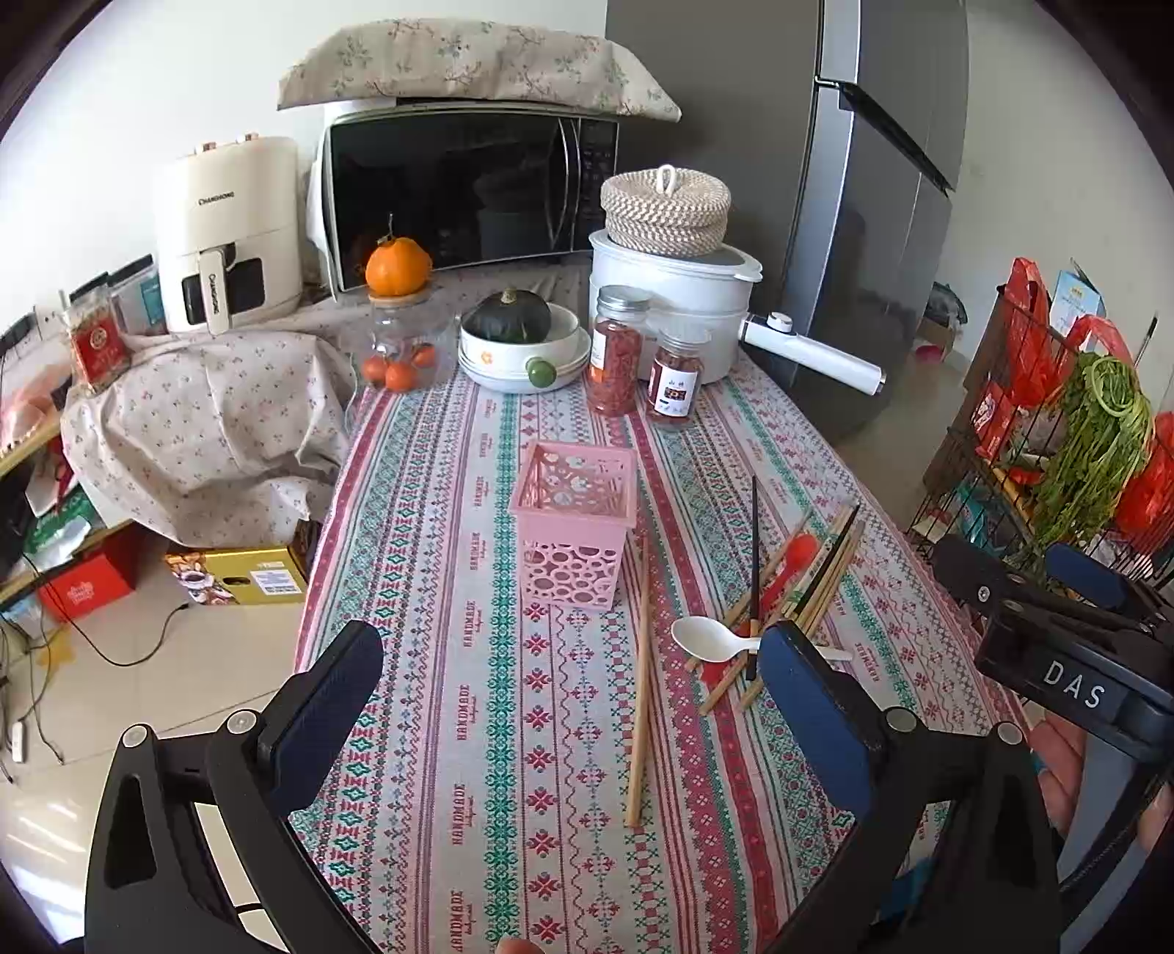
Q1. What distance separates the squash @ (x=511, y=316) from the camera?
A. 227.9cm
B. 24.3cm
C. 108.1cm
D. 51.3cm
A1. D

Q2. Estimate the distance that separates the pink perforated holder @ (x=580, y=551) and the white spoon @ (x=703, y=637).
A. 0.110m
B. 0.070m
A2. A

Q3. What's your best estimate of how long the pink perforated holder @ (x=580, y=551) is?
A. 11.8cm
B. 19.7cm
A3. A

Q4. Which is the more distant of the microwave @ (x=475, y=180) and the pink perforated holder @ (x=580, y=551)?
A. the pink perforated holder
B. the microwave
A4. B

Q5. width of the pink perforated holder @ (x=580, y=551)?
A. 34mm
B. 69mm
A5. B

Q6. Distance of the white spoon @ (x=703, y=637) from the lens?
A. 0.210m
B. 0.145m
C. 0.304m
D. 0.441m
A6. C

